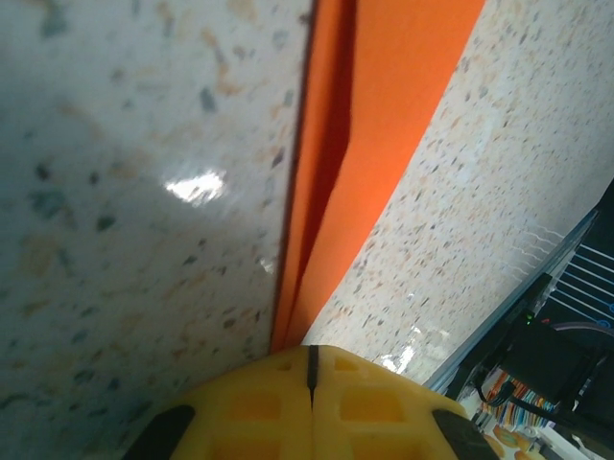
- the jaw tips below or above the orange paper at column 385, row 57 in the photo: Below.
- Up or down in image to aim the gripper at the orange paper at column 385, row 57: Up.
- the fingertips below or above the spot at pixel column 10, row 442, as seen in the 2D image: Above.
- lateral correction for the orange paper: Right.
